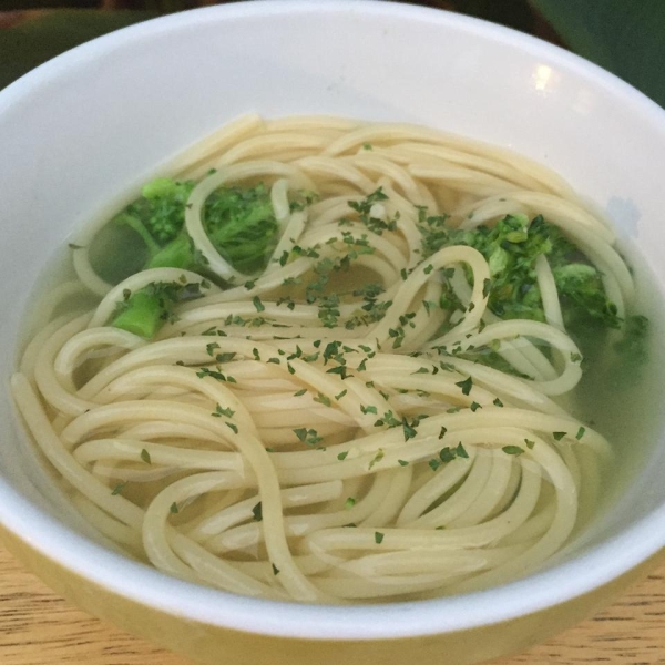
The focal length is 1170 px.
The broccoli floret at 519,268 has a depth from the camera of 9 inches.
In this photo, of point 170,253 and point 224,523, the one closer to the camera is point 224,523.
The nearer to the camera, of point 369,285 and point 101,561, is point 101,561.
Judging by eye, the broccoli stem at 143,314 is 9 inches from the camera.
